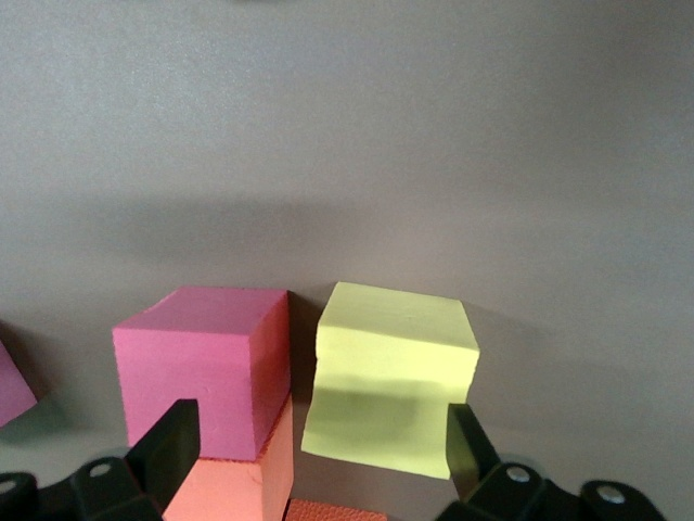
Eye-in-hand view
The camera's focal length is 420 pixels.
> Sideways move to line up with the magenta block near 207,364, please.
Something like 4.7 cm left.
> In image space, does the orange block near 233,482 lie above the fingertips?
No.
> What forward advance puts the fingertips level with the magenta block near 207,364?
I'd say 0.7 cm.
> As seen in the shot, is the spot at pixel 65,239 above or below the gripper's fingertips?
In the shot, the spot at pixel 65,239 is above the gripper's fingertips.
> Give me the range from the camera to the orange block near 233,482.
Depth: 18.3 cm.
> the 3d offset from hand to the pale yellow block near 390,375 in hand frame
It needs 2.6 cm right, 1.9 cm up and 0.1 cm forward.
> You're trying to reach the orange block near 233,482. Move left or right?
Going by the photo, left.
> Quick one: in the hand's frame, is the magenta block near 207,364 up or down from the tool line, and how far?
For the arm to point straight at the magenta block near 207,364, its up/down shift in gripper coordinates is 2.2 cm up.
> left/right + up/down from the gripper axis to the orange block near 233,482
The sideways and vertical offset from the gripper's axis to the orange block near 233,482 is 4.1 cm left and 3.4 cm down.
